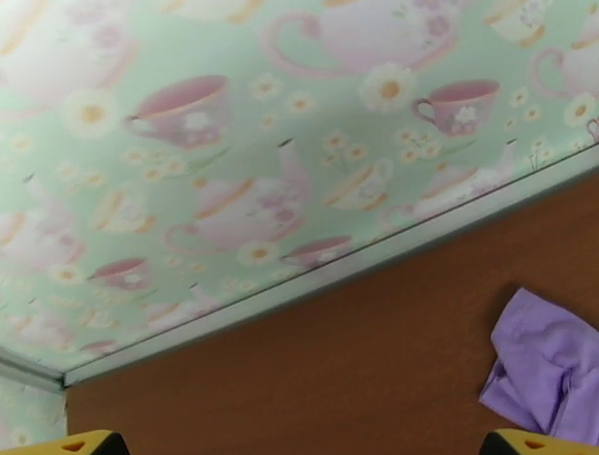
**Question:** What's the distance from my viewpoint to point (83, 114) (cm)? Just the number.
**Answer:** 21.7

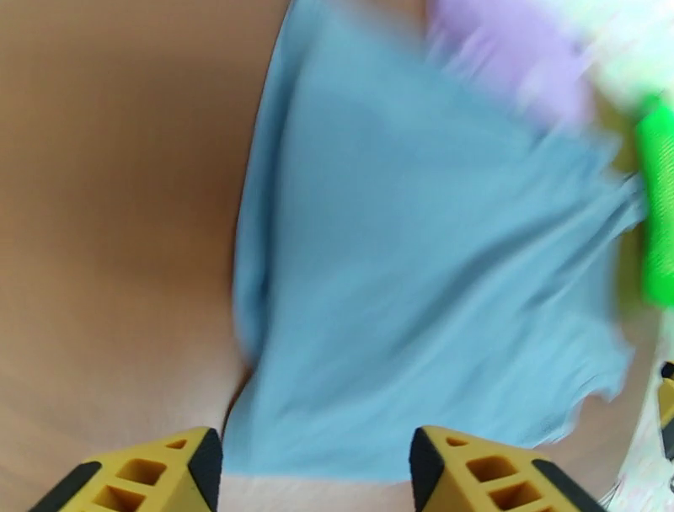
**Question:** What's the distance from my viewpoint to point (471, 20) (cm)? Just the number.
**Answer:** 20.5

